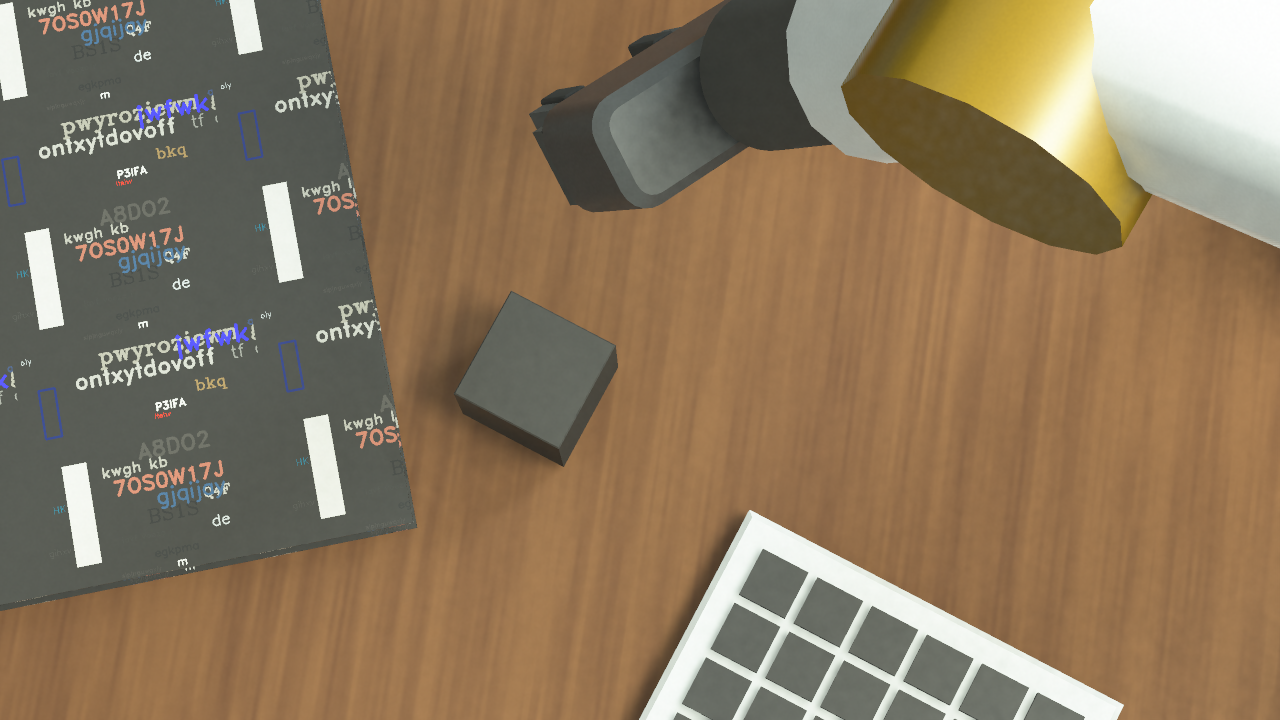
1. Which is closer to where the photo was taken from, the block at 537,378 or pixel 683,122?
Pixel 683,122
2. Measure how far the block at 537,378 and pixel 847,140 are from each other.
Approximately 221 mm
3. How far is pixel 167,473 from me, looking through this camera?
Approximately 818 mm
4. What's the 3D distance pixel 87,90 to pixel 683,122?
Approximately 274 mm
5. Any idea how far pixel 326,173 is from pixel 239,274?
Approximately 43 mm
